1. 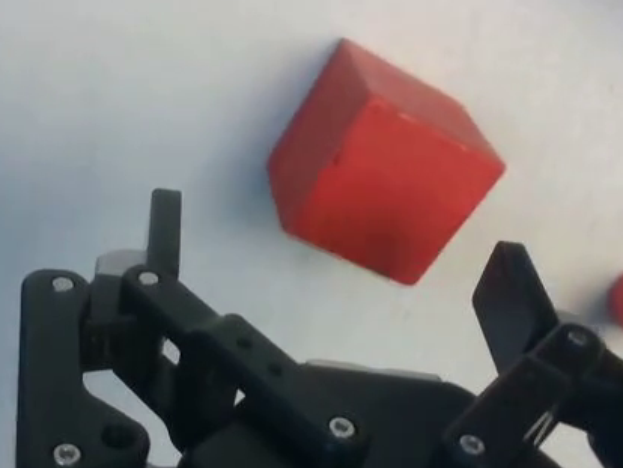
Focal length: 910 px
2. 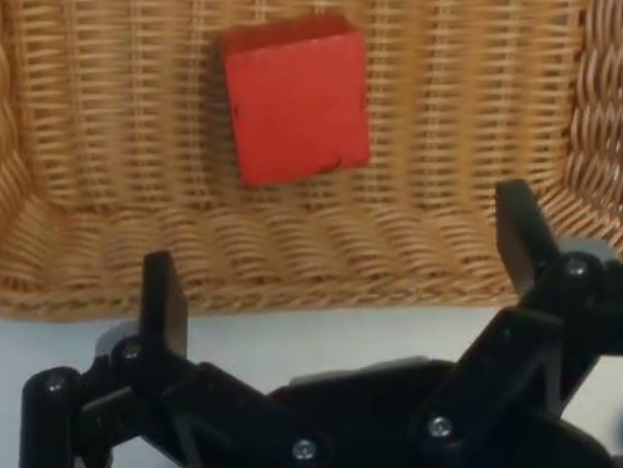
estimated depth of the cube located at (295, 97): 33.7 cm.
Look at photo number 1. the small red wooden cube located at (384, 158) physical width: 6.7 cm.
